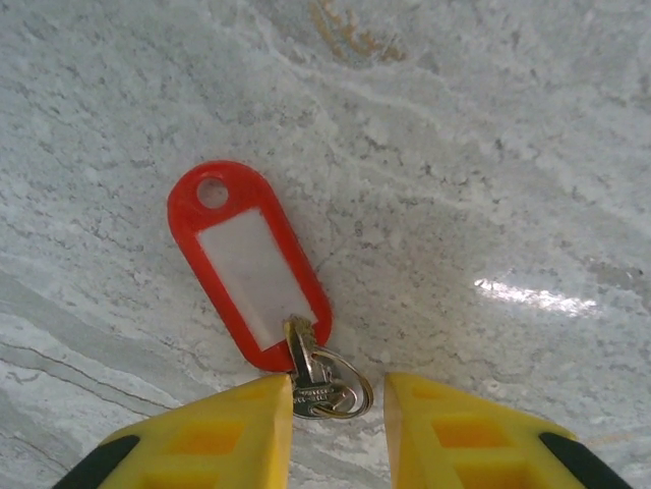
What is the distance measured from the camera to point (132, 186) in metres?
0.085

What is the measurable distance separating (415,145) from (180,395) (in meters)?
0.087

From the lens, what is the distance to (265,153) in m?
0.080

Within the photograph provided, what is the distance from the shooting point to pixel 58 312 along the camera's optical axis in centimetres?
10.0

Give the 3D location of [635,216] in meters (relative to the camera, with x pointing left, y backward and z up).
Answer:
(-0.060, -0.078, 0.006)

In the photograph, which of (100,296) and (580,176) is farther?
(100,296)

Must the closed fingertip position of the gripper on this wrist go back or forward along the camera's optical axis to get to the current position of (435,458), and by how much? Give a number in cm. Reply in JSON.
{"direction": "back", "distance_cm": 3.5}

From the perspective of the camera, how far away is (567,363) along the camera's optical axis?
0.299ft

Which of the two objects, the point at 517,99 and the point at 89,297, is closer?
the point at 517,99

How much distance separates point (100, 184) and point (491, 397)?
10.3 centimetres

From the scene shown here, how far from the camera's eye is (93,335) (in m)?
0.101

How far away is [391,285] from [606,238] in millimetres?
44

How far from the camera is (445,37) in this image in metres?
0.070

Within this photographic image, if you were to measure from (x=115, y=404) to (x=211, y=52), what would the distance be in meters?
0.095

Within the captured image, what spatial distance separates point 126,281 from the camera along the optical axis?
0.309 ft

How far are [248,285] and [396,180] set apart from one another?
4.0 centimetres

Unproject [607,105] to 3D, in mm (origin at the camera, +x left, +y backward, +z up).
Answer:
(-50, -71, 25)

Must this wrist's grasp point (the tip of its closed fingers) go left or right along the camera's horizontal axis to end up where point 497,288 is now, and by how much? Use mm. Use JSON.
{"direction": "right", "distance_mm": 35}

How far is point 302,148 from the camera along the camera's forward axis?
79 millimetres

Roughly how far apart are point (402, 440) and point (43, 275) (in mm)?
91

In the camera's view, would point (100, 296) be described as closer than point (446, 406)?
No

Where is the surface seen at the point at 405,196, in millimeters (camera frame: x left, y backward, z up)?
(-15, -81, 10)

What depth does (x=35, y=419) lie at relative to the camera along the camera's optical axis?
0.115m

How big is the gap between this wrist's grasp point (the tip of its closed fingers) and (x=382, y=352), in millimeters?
15

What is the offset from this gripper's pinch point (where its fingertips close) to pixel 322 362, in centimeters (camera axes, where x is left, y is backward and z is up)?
(0.3, -0.3, 0.7)
